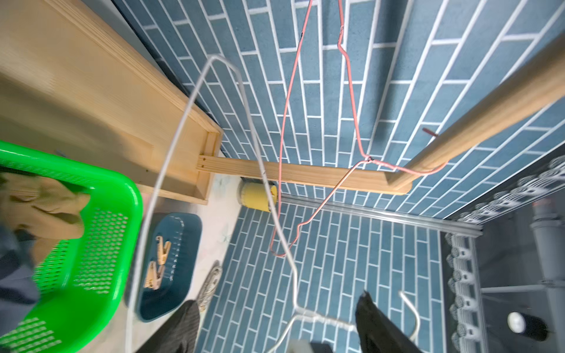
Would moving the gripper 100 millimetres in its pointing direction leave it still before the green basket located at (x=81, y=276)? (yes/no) yes
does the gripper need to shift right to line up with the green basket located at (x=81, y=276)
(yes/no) no
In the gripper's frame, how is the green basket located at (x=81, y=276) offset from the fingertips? left by 349 millimetres; down by 201 millimetres; forward by 188 millimetres
